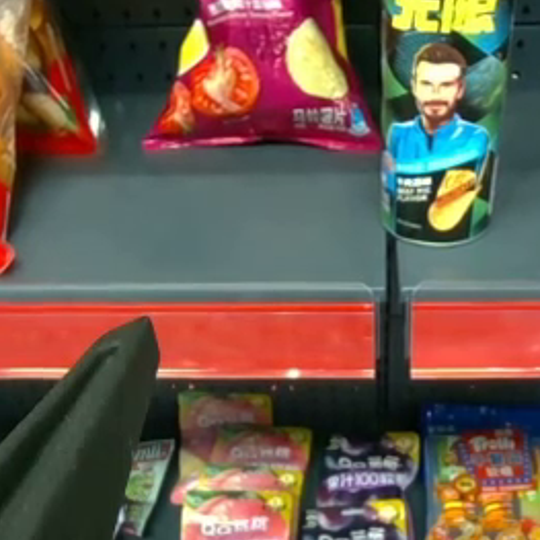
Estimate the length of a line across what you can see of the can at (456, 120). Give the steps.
Physical size ≈ 6.0 cm
Endpoints: (382, 120), (499, 120)
Size in the image = 499 − 382 = 117 px
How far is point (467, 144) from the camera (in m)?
0.344
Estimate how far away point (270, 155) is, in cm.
47.2
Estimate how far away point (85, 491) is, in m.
0.095
